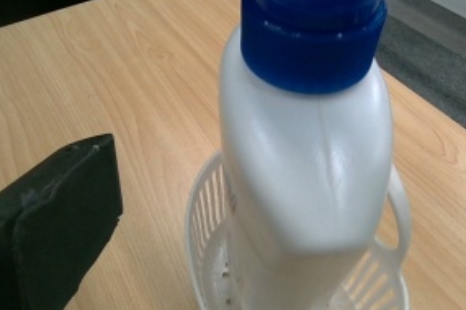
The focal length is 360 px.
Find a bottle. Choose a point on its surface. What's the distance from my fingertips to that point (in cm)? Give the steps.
Where the fingertips would meet: pixel (290, 144), depth: about 11.2 cm
Bottle: pixel (308, 128), depth: about 8.9 cm
Forward = object depth - fingertip depth = 8.9 - 11.2 = -2.3 cm
Right of the fingertips: about 0.3 cm
Down from the fingertips: about -0.5 cm
Total distance = sqrt(forward^2 + right^2 + down^2) = sqrt((-2.3)^2 + 0.3^2 + (-0.5)^2) = 2.4 cm
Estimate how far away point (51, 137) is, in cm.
33.7
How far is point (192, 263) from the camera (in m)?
0.173
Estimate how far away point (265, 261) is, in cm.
10.5
